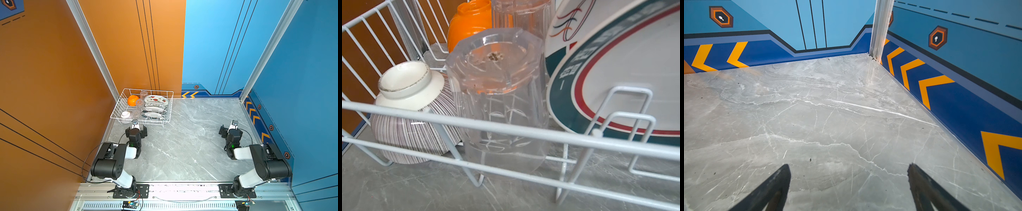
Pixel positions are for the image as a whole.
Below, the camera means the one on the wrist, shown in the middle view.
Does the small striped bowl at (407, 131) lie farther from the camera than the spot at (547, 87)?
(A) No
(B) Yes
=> (B) Yes
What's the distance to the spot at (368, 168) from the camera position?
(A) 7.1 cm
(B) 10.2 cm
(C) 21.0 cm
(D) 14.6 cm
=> (C) 21.0 cm
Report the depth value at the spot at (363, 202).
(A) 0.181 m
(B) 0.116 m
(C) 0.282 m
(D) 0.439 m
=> (A) 0.181 m
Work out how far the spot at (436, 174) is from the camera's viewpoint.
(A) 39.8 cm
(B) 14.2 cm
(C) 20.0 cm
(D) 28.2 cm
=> (C) 20.0 cm
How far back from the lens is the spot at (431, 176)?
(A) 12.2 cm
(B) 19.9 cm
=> (B) 19.9 cm
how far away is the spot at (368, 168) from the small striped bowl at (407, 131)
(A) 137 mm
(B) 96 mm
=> (B) 96 mm
